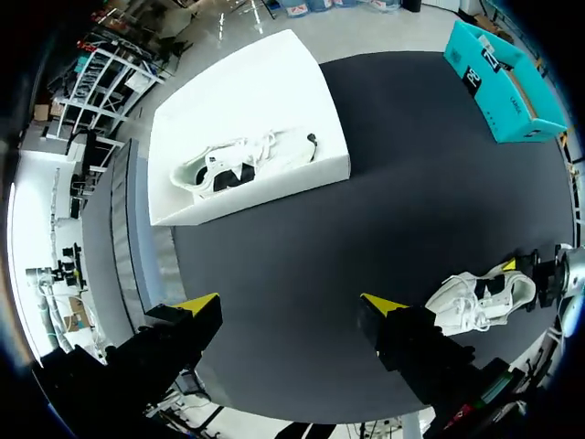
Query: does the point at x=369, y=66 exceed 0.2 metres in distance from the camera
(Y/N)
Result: Y.
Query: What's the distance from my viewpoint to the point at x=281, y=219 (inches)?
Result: 15.0 inches.
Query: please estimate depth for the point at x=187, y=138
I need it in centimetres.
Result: 45.5 centimetres.
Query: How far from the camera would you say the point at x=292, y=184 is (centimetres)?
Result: 29.2 centimetres.
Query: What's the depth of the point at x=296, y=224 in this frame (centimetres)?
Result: 37.1 centimetres.
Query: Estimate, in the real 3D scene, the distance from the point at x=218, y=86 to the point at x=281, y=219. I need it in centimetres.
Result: 35.8 centimetres.
